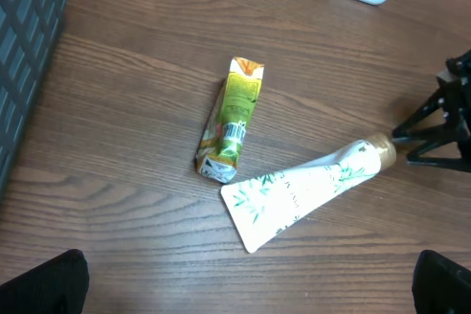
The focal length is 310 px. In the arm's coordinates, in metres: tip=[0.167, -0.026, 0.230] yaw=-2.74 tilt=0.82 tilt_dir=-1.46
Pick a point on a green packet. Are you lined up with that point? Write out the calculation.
Green packet: pixel (219, 150)
Spot straight below the gripper: (174, 262)
Gap right in the image ~ 0.032 m
Gap up in the image ~ 0.107 m
Image right, in the arm's axes = (cos(yaw), sin(yaw)) = (cos(-2.74), sin(-2.74)) = (-0.920, -0.391)
Image up, in the arm's axes = (-sin(yaw), cos(yaw)) = (0.391, -0.920)
Move = gap right * image right + gap up * image up = 0.032 * (-0.920, -0.391) + 0.107 * (0.391, -0.920) = (0.012, -0.111) m
New position = tip + move = (0.167, -0.026) + (0.012, -0.111) = (0.179, -0.137) m
Length of the move = sqrt(0.012**2 + (-0.111)**2) = 0.112 m
Lined up (within 0.02 m)? 0.112 >= 0.02, so no
